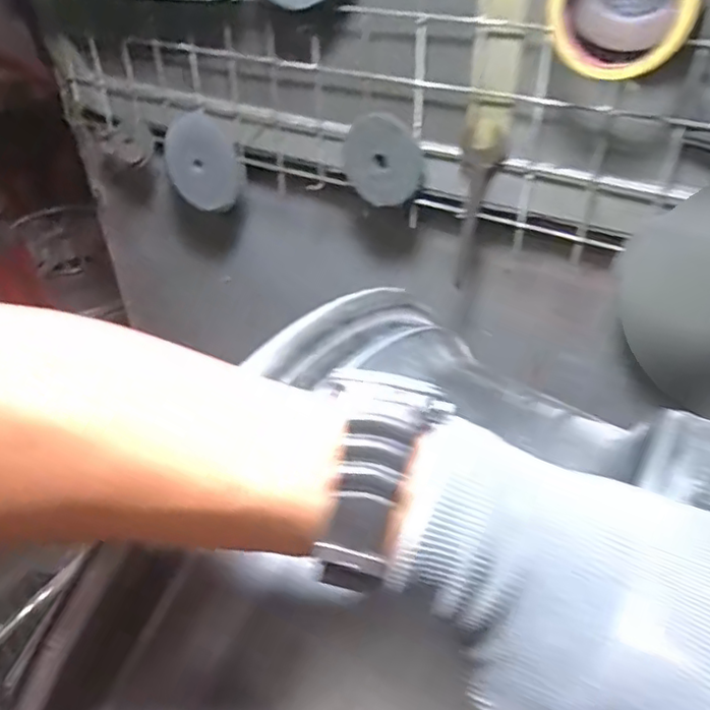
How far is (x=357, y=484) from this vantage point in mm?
199

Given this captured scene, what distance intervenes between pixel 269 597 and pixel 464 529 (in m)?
0.127

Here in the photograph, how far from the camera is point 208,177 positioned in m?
0.738

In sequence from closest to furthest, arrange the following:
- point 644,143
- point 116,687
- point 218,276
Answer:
point 116,687
point 644,143
point 218,276

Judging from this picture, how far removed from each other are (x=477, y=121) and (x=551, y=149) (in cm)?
6.9

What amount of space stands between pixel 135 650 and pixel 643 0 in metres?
0.505

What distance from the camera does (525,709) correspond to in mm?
195

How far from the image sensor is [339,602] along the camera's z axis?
0.285 m

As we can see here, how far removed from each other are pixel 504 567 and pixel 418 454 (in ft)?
0.141

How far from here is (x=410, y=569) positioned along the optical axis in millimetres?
197

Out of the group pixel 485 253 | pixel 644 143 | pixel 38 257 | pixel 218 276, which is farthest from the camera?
pixel 38 257

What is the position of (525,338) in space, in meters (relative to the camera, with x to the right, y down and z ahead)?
(0.190, -0.019, 0.714)

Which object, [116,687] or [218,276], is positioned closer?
[116,687]

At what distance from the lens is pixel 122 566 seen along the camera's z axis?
284mm

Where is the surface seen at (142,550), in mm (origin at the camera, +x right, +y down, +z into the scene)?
(-95, 88, 286)

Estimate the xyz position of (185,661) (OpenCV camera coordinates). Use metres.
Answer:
(-0.074, 0.134, 0.279)

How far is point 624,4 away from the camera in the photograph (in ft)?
1.478

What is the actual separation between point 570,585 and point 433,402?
71 millimetres

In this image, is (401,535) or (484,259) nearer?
(401,535)

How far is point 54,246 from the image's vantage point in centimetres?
167.6

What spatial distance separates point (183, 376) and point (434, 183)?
0.453 metres

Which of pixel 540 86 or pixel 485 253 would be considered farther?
pixel 485 253

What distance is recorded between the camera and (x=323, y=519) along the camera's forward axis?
0.650ft
